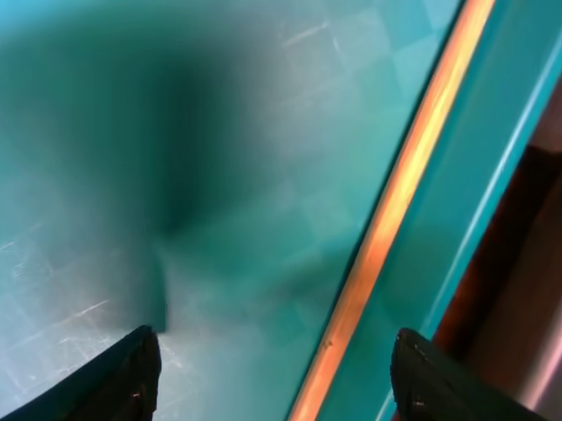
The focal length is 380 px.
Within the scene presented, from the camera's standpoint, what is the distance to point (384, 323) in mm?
107

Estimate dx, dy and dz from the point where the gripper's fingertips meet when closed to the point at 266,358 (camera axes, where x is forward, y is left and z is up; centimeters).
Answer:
(1.9, 0.2, -1.0)

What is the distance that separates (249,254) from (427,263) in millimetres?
47

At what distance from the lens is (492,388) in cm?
6.4

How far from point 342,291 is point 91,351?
0.072 m

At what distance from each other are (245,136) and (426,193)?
51mm

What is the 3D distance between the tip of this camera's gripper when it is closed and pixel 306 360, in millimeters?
26

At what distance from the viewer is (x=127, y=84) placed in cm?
8.8

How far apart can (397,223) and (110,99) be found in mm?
81

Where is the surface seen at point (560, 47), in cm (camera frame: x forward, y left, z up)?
(8.7, -6.4, 3.7)

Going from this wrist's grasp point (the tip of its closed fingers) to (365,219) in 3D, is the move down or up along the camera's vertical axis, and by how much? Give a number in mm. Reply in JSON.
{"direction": "up", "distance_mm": 32}

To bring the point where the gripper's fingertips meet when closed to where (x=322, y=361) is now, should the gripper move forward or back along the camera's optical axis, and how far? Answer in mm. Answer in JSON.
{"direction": "forward", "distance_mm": 20}

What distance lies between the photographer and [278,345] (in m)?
0.113

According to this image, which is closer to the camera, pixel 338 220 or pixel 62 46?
pixel 62 46

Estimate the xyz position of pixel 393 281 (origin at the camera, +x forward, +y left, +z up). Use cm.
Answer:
(10.7, -3.2, -2.0)

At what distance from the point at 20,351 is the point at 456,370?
10.6 centimetres

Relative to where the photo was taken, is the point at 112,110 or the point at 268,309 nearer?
the point at 112,110

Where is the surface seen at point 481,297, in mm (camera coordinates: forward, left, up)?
(116, -61, -27)

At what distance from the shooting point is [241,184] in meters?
0.099

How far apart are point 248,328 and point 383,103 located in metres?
0.073

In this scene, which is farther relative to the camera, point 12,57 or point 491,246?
point 491,246

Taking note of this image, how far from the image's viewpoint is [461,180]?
0.097 meters

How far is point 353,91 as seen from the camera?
98 millimetres

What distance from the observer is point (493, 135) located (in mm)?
93

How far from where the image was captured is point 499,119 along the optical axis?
0.093 metres
